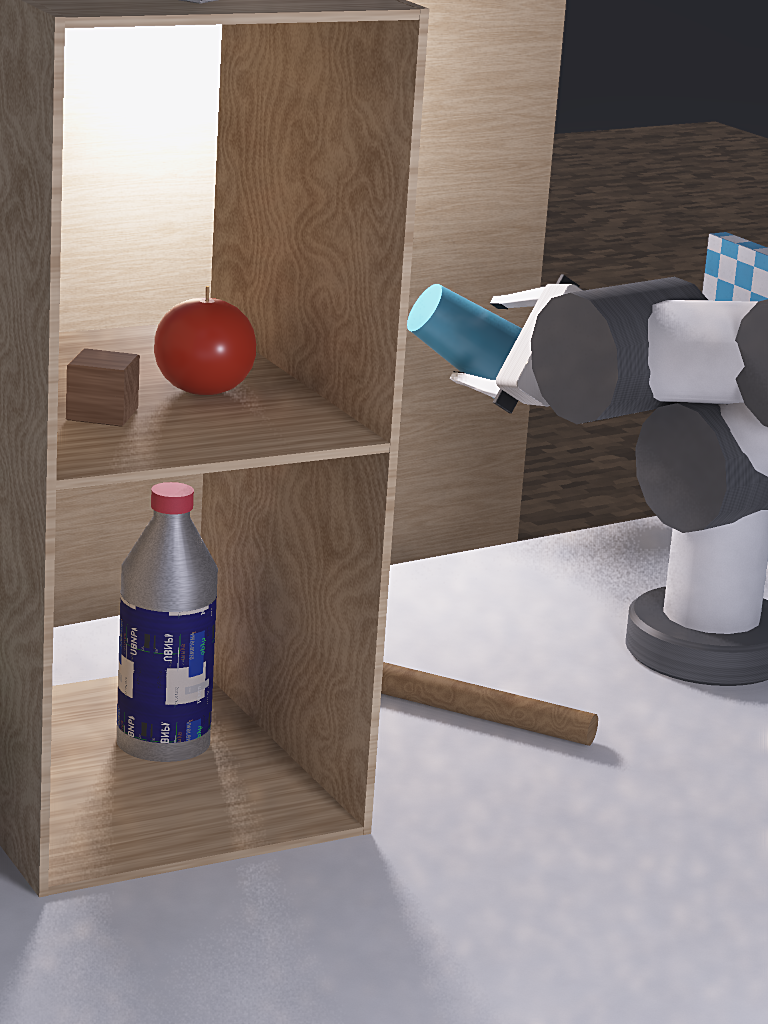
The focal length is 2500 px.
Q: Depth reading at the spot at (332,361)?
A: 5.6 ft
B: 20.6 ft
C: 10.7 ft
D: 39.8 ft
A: A
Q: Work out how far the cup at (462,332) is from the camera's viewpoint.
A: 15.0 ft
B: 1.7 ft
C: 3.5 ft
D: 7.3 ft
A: D
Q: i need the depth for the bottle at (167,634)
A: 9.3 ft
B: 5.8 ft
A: B
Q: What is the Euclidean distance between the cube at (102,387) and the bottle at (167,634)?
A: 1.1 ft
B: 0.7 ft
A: B
